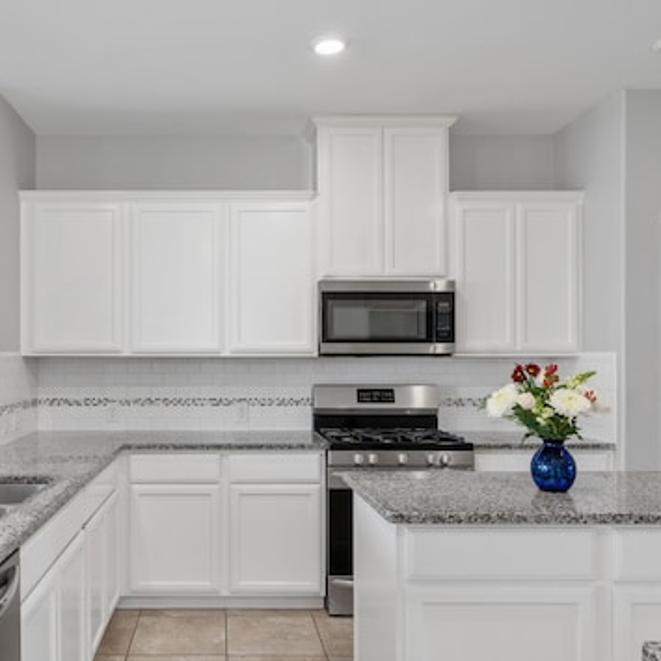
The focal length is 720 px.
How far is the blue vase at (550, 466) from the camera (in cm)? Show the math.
Edge pixels: (553, 439), (553, 493)
Actual span ~ 16.4 cm
Span in pixels = 493 - 439 = 54 px
Depth = focal length * actual span / span in pixels = 720 * 16.4 / 54 = 218.7 cm
